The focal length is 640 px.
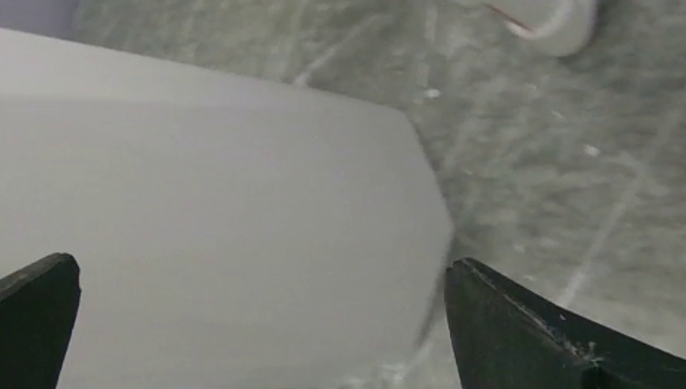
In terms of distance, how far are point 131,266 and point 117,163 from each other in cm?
4.3

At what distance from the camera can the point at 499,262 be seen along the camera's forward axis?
39.4 centimetres

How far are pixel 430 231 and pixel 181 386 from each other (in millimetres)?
177

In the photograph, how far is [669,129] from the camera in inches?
13.58

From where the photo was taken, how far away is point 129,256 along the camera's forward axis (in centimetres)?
25.4

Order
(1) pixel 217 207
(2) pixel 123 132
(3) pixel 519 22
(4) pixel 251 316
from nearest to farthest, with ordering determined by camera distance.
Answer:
(2) pixel 123 132
(1) pixel 217 207
(4) pixel 251 316
(3) pixel 519 22

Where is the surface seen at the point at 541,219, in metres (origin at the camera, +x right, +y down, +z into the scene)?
(0.114, 0.014, 0.381)

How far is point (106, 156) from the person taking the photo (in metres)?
0.247

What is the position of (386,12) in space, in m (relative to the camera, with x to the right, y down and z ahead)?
(0.030, -0.131, 0.462)

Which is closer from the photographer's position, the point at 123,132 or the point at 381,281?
the point at 123,132

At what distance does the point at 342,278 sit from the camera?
345 millimetres

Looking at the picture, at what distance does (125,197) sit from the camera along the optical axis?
25.1 centimetres

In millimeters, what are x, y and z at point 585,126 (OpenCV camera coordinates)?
(136, -38, 371)

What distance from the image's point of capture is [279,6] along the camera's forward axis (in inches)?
20.88

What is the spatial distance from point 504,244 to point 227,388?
184 millimetres

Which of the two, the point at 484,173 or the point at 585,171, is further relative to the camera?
the point at 484,173

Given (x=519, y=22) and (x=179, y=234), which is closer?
(x=179, y=234)

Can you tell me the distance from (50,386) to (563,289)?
303mm

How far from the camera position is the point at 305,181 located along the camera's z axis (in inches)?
12.88

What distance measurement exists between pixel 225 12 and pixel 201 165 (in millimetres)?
334

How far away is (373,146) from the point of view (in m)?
0.383

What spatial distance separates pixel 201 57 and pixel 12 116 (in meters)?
0.381

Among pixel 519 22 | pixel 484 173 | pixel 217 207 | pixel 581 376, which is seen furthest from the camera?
pixel 484 173
